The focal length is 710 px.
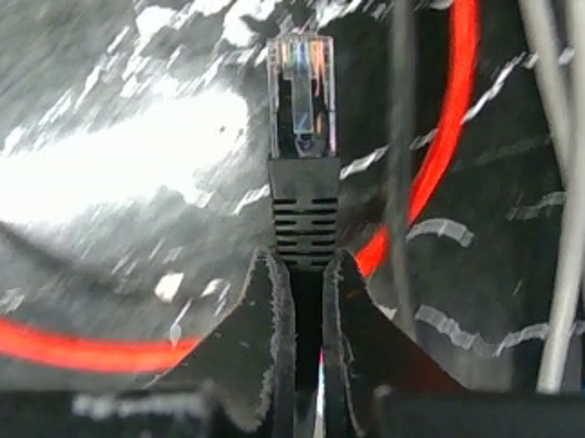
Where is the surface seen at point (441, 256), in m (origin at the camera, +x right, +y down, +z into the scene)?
(0.043, 0.011, 0.206)

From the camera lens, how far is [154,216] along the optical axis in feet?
0.68

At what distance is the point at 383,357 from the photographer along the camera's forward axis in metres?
0.09

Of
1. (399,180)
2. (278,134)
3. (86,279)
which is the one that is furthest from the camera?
(86,279)

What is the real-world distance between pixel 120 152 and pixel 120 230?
23mm

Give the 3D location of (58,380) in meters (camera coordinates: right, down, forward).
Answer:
(-0.071, 0.049, 0.223)

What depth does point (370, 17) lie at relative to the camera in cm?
18.7

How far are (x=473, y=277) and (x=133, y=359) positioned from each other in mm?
99

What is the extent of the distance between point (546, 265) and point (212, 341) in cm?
13.8

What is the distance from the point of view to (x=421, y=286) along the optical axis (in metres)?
0.21

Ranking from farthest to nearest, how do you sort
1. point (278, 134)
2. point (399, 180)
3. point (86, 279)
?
point (86, 279)
point (399, 180)
point (278, 134)

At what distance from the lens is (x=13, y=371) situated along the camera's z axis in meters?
0.22

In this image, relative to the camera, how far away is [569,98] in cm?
18.7

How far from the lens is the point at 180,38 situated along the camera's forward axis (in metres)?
0.19

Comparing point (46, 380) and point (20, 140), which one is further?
point (46, 380)

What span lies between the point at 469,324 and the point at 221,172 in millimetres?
86

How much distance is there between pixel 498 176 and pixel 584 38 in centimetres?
4.4

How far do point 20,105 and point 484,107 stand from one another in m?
0.13

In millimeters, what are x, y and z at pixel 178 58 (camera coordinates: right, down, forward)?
(-31, -44, 193)

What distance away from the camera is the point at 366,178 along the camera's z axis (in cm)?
20.0

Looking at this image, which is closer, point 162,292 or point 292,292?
point 292,292

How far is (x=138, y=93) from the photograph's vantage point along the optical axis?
19.6 cm

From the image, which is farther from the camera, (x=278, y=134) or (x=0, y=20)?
(x=0, y=20)
